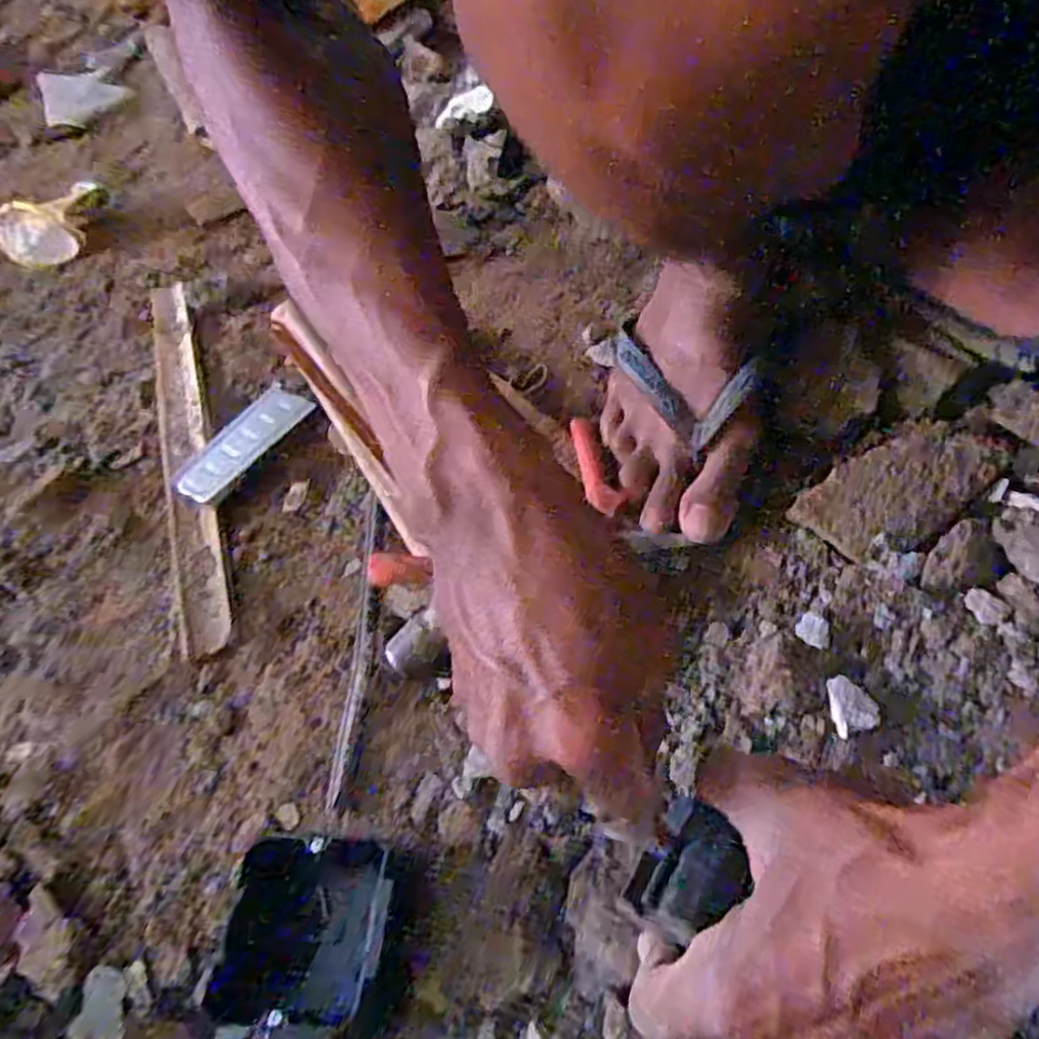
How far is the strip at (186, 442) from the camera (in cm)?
53.8
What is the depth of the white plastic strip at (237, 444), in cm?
50.7
